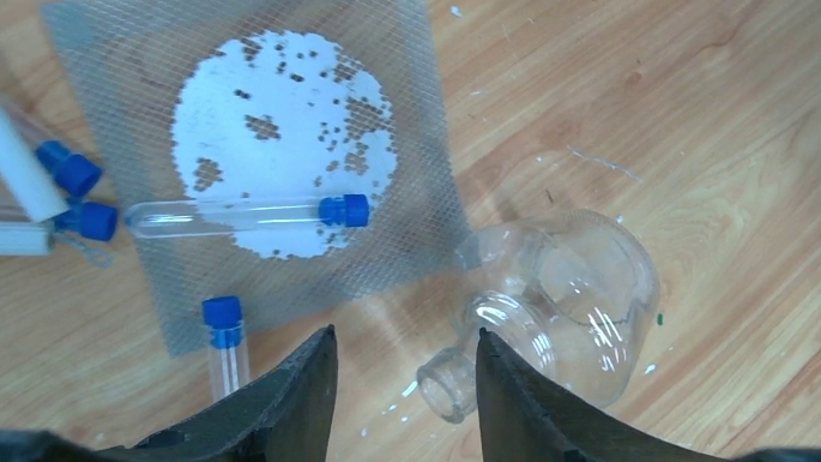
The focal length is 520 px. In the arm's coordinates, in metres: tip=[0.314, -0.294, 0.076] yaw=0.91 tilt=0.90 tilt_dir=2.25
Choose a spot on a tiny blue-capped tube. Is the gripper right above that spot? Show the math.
Tiny blue-capped tube: at (221, 307)
Where the gripper would land: (361, 317)
Gap right in the image ≈ -0.053 m
Gap up in the image ≈ 0.006 m
Image right, in the arm's axes = (cos(yaw), sin(yaw)) = (cos(0.91), sin(0.91)) = (0.614, 0.790)
Image up, in the arm's axes = (-sin(yaw), cos(yaw)) = (-0.790, 0.614)
Move = gap right × image right + gap up × image up = -0.053 × (0.614, 0.790) + 0.006 × (-0.790, 0.614) = (-0.037, -0.038) m
New position = tip + move = (0.314, -0.294) + (-0.037, -0.038) = (0.277, -0.332) m
Distance to move = √((-0.037)² + (-0.038)²) = 0.053 m
Lined up (within 0.02 m)? 0.053 ≥ 0.02, so no
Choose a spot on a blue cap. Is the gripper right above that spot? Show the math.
Blue cap: at (76, 173)
Where the gripper would land: (361, 317)
Gap right in the image ≈ -0.098 m
Gap up in the image ≈ 0.050 m
Image right, in the arm's axes = (cos(yaw), sin(yaw)) = (cos(0.91), sin(0.91)) = (0.614, 0.790)
Image up, in the arm's axes = (-sin(yaw), cos(yaw)) = (-0.790, 0.614)
Move = gap right × image right + gap up × image up = -0.098 × (0.614, 0.790) + 0.050 × (-0.790, 0.614) = (-0.100, -0.047) m
New position = tip + move = (0.314, -0.294) + (-0.100, -0.047) = (0.214, -0.341) m
Distance to move = √((-0.100)² + (-0.047)²) = 0.110 m
Lined up (within 0.02 m)? 0.110 ≥ 0.02, so no
